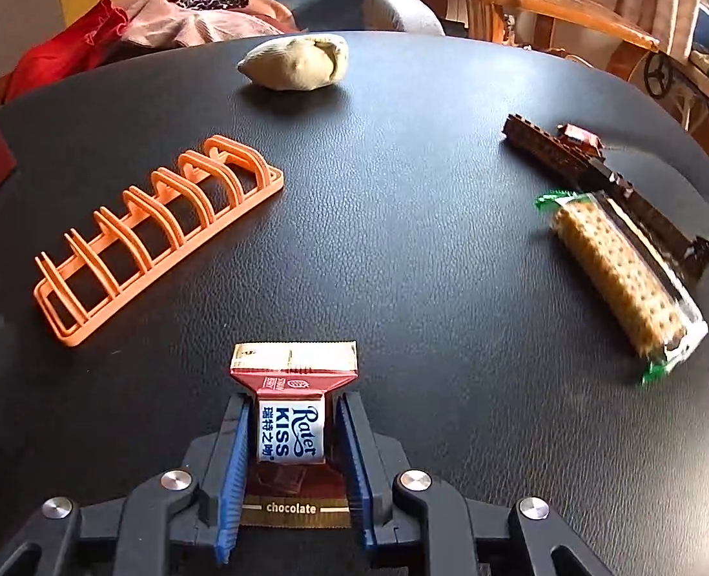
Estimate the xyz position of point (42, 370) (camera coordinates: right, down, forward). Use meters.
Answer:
(-0.136, 0.036, 0.133)

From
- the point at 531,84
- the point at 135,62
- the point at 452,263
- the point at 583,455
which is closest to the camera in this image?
the point at 583,455

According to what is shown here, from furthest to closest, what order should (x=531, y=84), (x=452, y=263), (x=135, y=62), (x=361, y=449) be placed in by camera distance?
(x=135, y=62) > (x=531, y=84) > (x=452, y=263) > (x=361, y=449)

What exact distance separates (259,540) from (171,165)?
0.697ft

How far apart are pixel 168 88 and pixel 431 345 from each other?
1.035 feet

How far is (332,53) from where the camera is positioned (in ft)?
0.845

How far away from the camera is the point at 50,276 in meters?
0.143

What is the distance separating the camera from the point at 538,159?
0.234 m

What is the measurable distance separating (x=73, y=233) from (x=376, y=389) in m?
0.156

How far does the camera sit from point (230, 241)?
0.181 m

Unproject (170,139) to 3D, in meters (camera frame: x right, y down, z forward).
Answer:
(-0.123, -0.105, 0.240)

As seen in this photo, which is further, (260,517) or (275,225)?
(275,225)

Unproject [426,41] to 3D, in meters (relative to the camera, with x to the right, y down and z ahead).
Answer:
(0.088, -0.264, 0.367)

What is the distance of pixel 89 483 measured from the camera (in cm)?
10.7

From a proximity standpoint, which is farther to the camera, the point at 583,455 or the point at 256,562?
the point at 583,455

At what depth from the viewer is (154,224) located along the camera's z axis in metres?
0.187

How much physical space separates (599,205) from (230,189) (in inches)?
7.59

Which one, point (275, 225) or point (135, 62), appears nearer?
point (275, 225)

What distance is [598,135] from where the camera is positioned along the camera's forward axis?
0.272m

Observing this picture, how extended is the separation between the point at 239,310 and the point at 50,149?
25.9 cm

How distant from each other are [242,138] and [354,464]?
0.708 feet

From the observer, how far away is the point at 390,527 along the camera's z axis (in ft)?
0.229

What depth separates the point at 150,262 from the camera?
159mm
